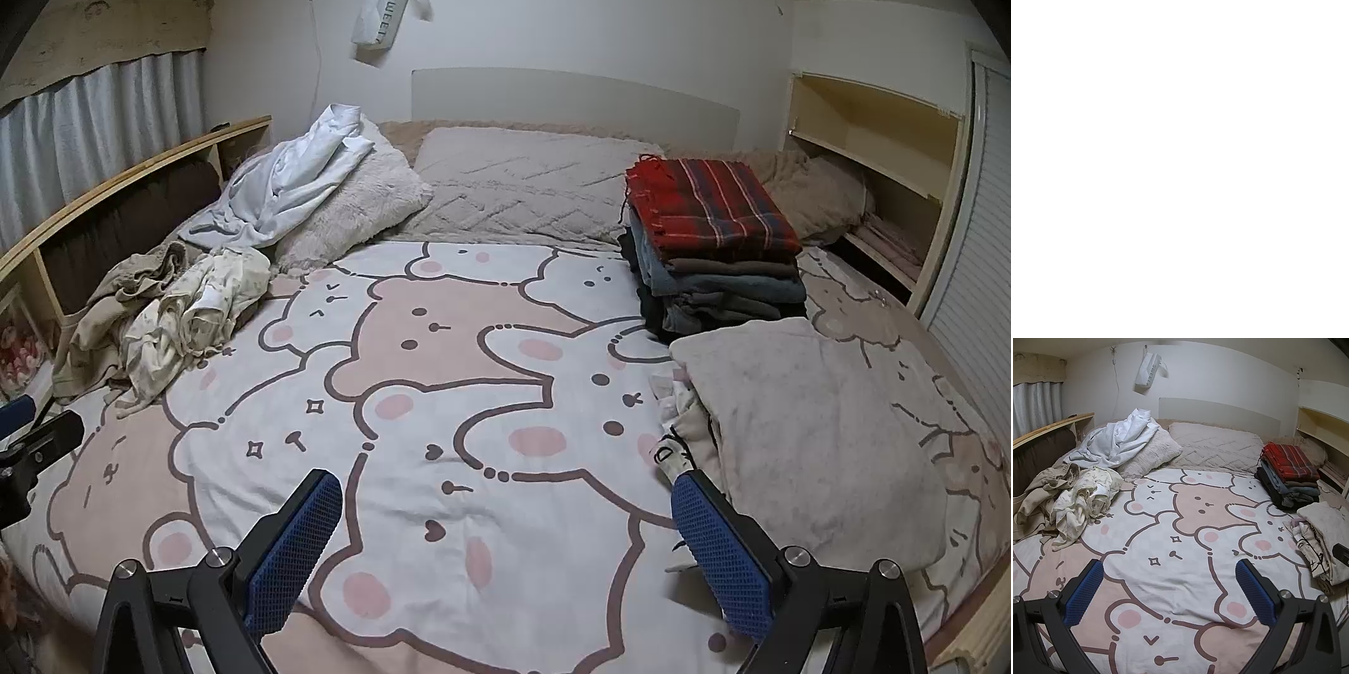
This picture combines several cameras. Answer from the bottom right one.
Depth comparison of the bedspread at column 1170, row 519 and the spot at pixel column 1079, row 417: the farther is the spot at pixel column 1079, row 417.
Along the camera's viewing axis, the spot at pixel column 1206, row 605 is 27.1 cm out.
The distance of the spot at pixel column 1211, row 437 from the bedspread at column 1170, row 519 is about 63.0 cm.
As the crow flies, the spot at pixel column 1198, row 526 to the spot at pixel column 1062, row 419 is 140.7 cm.
